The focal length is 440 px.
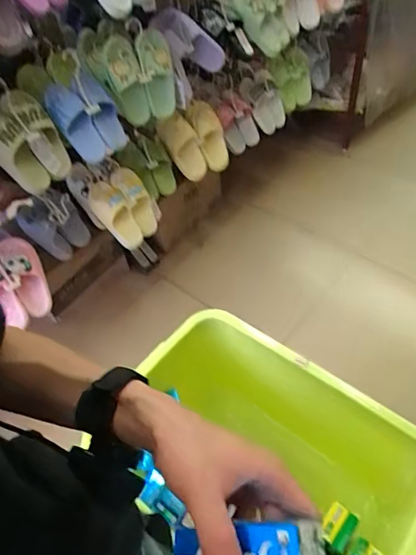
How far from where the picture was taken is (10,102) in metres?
1.094

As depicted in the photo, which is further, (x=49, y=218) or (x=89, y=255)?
(x=89, y=255)

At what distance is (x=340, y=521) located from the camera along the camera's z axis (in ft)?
2.159

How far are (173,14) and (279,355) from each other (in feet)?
3.421

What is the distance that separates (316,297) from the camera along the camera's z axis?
2117 millimetres

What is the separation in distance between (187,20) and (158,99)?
0.872 ft

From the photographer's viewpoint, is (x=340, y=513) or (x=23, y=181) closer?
(x=340, y=513)

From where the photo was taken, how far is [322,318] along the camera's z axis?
2.078 meters

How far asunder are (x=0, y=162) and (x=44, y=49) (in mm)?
346

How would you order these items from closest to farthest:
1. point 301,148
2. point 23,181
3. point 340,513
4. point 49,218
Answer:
point 340,513
point 23,181
point 49,218
point 301,148

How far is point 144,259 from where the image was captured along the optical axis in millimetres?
1830

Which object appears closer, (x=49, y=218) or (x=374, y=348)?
(x=49, y=218)

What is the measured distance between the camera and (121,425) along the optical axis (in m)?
0.325

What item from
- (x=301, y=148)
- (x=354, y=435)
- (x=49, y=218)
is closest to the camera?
(x=354, y=435)

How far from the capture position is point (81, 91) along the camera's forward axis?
3.884 ft

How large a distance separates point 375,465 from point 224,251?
1.335 meters

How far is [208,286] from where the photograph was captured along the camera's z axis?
202.7 cm

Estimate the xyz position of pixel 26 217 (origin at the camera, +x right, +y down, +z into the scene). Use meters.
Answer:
(-0.550, -0.183, 1.338)

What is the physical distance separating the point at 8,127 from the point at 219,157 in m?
0.728

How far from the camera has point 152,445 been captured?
0.306m

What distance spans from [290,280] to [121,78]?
1253 millimetres

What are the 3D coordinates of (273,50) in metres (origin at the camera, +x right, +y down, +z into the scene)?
(0.216, -0.743, 1.441)

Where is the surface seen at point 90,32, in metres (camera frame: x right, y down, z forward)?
(-0.327, -0.681, 1.224)
